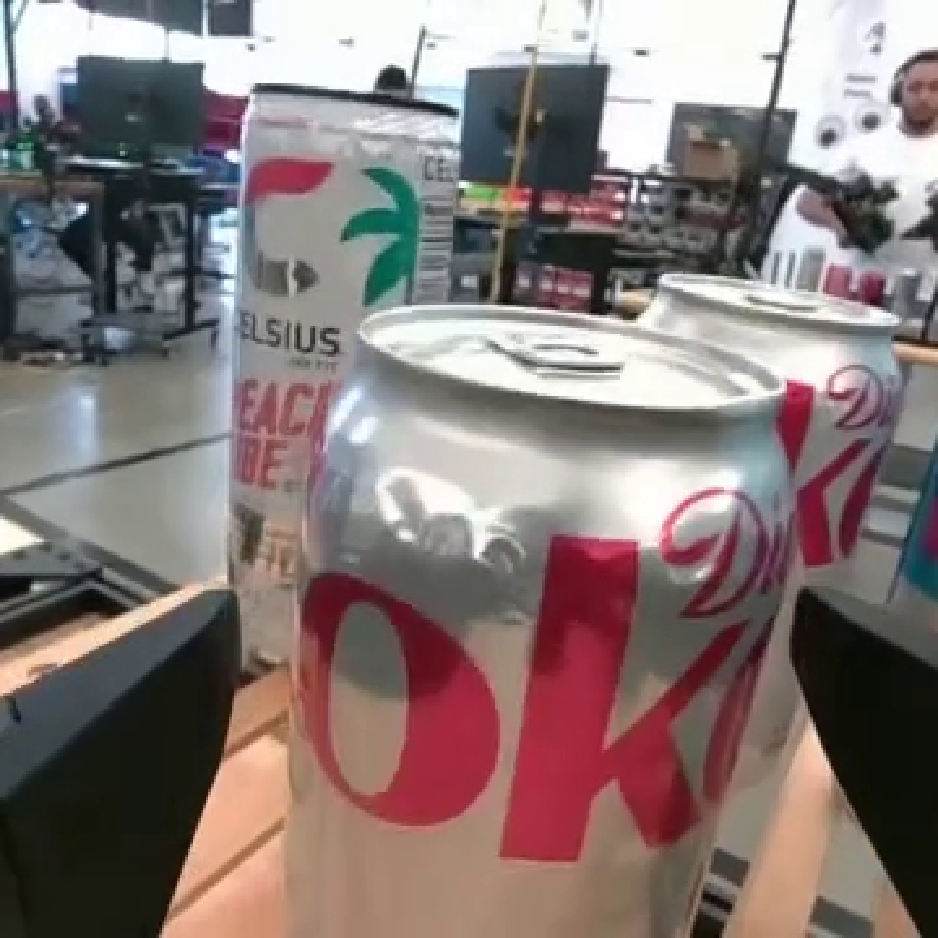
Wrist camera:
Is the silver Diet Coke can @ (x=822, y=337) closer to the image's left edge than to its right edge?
no
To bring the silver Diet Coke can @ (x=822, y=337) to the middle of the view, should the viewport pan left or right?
right
